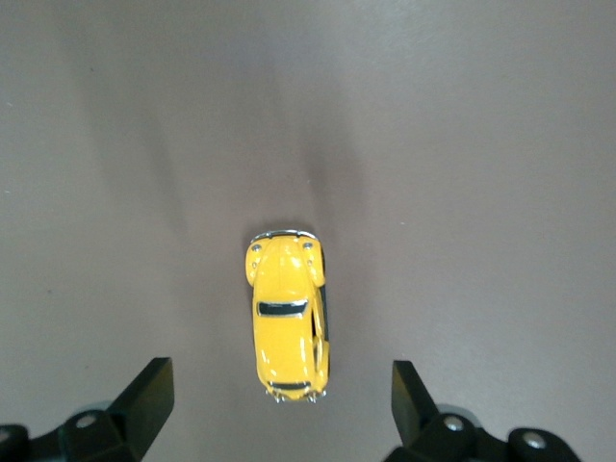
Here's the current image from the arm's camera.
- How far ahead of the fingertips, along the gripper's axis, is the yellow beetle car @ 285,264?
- 51 millimetres from the fingertips.
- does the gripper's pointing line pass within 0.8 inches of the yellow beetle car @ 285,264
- Nope.
